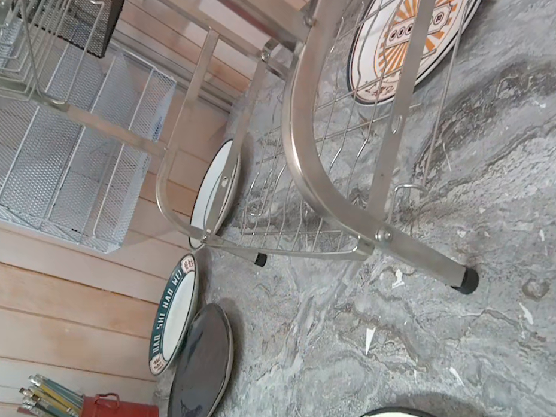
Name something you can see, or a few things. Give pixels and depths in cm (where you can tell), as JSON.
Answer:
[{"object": "black plate", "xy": [198, 370], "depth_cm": 55.2}, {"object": "lettered plate", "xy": [175, 314]}, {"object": "sunburst plate", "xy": [449, 5], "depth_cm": 34.8}, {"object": "dish rack", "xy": [423, 258]}]

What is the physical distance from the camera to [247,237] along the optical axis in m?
0.591

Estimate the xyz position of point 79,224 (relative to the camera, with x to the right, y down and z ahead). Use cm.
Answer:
(-32.1, 2.8, 70.7)

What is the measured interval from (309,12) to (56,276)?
0.741m

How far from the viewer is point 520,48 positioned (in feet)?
0.880

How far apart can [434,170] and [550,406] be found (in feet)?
0.567

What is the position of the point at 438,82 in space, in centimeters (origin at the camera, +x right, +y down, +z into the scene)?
(13.8, -10.0, 33.6)

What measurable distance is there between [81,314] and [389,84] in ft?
2.233

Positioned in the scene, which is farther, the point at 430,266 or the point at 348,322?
the point at 348,322

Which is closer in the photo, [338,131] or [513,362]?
[513,362]

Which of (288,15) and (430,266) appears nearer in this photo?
(288,15)

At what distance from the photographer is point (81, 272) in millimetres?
796

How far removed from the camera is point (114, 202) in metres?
0.738

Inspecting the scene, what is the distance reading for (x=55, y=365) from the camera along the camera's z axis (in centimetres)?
74.8

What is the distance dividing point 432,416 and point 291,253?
0.834ft

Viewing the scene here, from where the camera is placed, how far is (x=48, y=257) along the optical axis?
77.7cm

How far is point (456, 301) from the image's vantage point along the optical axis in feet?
0.800

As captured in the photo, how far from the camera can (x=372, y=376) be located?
0.285 meters
